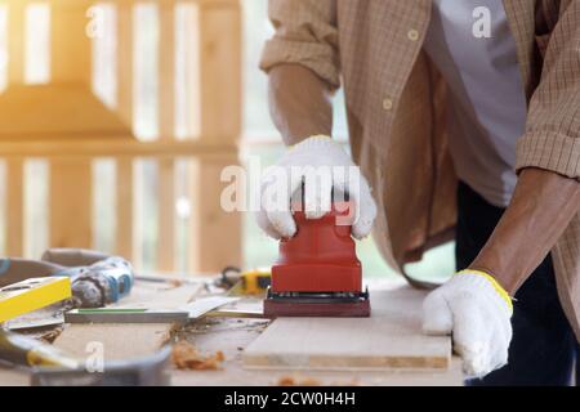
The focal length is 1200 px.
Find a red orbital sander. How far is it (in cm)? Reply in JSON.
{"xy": [319, 271], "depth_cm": 132.3}
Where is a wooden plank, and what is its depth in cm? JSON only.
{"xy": [355, 339], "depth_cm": 119.8}
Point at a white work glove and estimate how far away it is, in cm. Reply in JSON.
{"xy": [313, 187], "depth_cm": 135.9}
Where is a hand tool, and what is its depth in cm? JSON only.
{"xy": [148, 313], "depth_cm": 126.9}
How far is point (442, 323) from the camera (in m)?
1.189
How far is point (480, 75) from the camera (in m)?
1.624
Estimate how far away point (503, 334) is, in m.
1.202
